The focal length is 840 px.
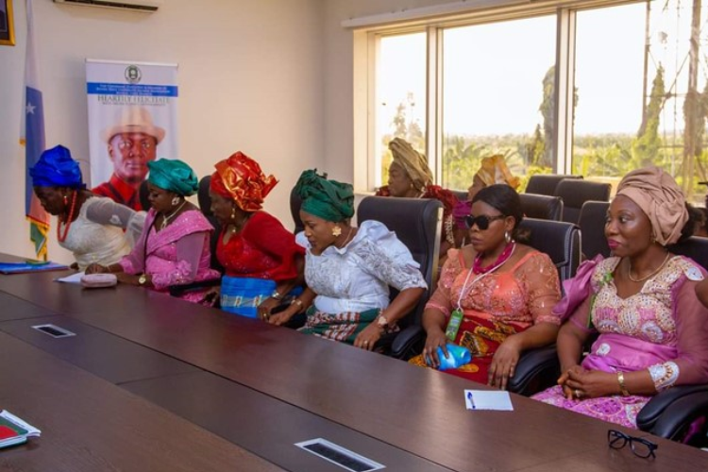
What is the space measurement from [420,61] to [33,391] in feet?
20.8

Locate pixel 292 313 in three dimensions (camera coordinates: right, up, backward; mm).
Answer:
(-263, -332, -3561)

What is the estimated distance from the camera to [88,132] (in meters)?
7.07

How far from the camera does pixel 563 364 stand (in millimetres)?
2707

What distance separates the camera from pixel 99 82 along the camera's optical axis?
6.93 m

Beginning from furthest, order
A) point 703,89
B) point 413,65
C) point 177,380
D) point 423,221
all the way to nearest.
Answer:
point 413,65, point 703,89, point 423,221, point 177,380

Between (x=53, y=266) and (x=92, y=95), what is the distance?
118 inches

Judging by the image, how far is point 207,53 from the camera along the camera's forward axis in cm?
778

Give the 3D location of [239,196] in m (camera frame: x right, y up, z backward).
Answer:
(-0.51, 0.17, -3.73)

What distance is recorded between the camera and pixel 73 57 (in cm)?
699

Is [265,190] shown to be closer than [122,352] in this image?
No

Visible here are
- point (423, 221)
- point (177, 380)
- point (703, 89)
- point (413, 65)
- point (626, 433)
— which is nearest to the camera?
point (626, 433)

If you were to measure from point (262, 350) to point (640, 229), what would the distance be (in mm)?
1208

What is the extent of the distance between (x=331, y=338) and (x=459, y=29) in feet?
16.0

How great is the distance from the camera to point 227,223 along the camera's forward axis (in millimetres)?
3879

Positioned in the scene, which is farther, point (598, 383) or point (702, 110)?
point (702, 110)

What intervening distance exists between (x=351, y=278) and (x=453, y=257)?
42 cm

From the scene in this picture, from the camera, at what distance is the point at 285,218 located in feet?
27.6

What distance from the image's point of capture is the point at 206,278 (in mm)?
4074

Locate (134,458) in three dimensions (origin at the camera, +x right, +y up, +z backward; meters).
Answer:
(-0.43, -0.43, -1.62)

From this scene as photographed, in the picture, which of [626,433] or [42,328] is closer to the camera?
[626,433]

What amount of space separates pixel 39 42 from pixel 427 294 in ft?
15.8

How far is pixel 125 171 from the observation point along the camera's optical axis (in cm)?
710
